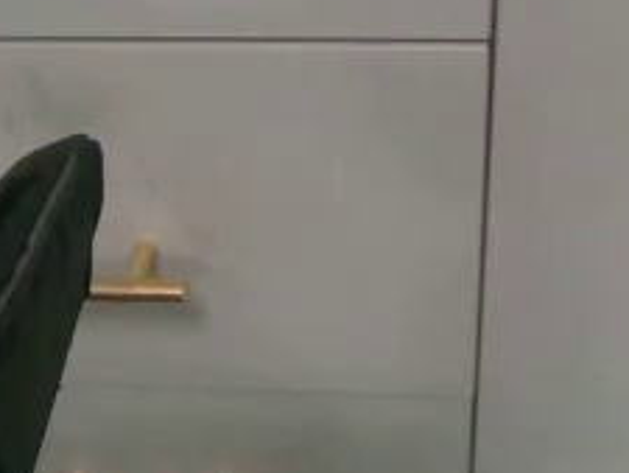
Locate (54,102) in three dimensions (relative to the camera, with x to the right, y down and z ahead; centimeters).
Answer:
(-9.0, -4.8, 32.7)

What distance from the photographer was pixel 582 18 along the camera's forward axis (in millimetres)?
275

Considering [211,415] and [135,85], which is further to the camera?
[211,415]

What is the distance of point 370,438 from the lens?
1.552 feet

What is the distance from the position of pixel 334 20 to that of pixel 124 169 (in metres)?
0.11

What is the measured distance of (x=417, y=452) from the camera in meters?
0.48

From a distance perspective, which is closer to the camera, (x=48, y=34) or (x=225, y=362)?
(x=48, y=34)

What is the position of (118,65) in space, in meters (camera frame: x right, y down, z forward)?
(-0.065, -0.058, 0.312)

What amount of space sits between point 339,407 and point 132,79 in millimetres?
208

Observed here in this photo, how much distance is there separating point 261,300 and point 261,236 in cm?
4.1

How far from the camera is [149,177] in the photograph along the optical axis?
13.76 inches

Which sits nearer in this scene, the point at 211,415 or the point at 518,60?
the point at 518,60

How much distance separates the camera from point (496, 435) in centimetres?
46.0

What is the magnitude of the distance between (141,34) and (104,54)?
0.64 inches

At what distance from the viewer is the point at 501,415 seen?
447mm

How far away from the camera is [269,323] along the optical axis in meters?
0.41

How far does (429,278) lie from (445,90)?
9.8cm

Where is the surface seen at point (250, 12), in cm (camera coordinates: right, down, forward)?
(-2.0, -7.1, 28.9)

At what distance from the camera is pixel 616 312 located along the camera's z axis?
1.244 ft

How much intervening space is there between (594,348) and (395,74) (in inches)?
6.81

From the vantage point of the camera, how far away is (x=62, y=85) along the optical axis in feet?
1.05
